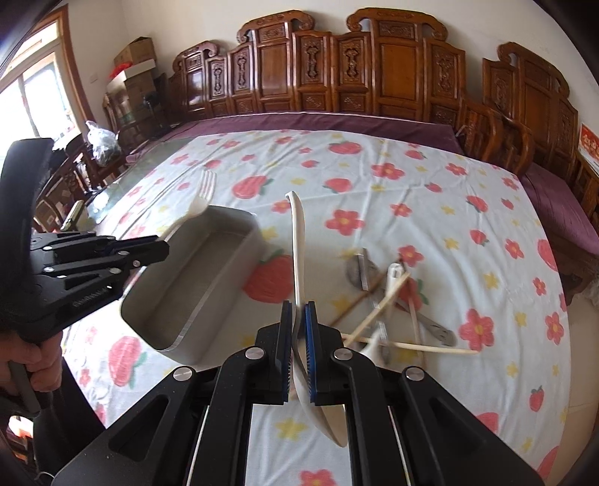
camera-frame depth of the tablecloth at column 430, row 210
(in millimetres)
~336 millimetres
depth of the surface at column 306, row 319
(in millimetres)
~106 millimetres
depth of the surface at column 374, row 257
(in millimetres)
~291 millimetres
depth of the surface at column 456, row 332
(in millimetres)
~206 millimetres
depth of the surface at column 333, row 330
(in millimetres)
~97 millimetres
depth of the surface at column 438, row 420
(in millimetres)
~47 millimetres
